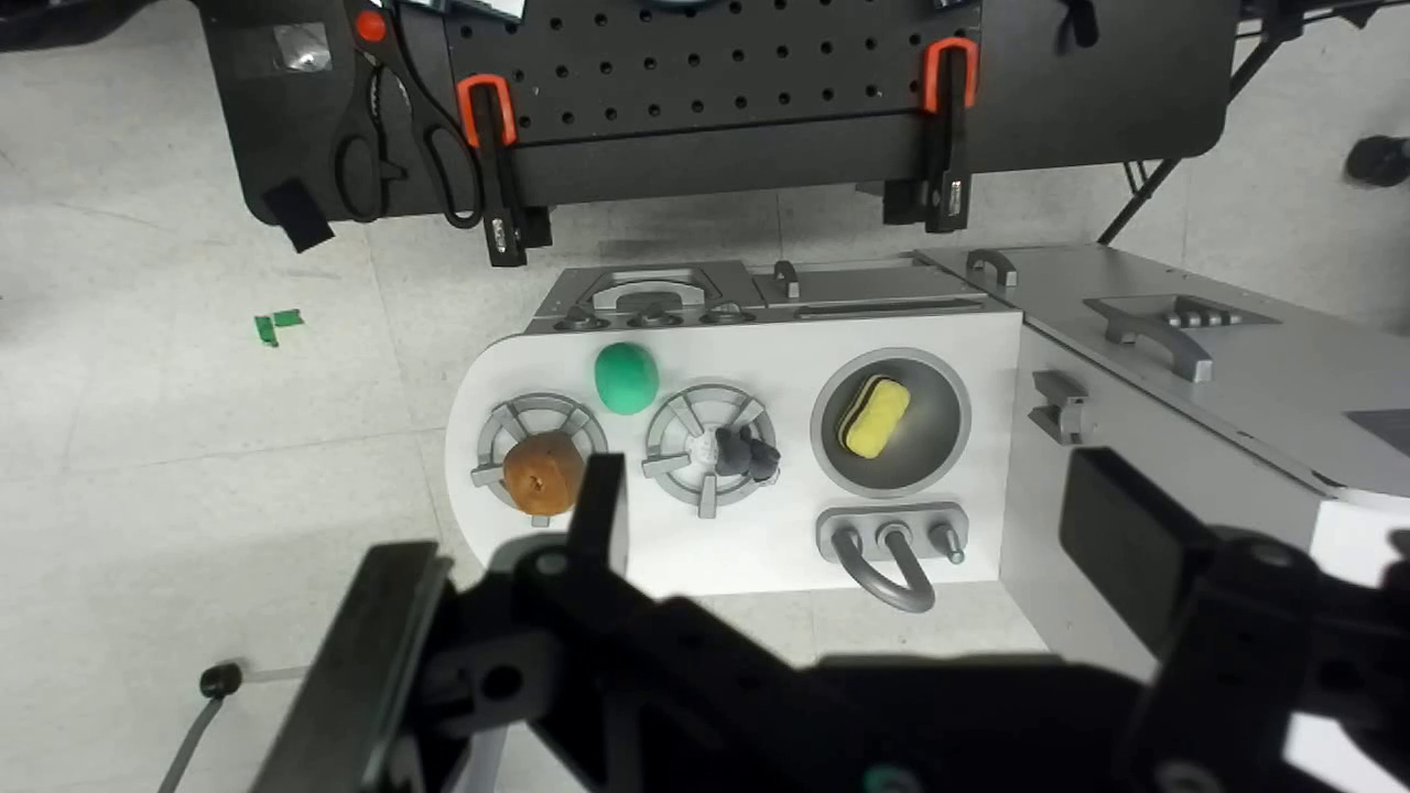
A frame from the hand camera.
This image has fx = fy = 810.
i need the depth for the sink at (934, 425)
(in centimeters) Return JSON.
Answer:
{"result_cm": 84.0}
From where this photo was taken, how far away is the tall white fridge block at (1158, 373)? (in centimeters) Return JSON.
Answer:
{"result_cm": 63.2}
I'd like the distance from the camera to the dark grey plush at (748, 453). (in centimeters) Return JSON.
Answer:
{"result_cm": 82.0}
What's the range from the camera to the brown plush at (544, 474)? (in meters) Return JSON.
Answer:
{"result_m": 0.779}
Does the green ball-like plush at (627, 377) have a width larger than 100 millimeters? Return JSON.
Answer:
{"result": false}
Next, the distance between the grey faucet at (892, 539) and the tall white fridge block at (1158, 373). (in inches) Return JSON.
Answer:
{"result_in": 12.2}
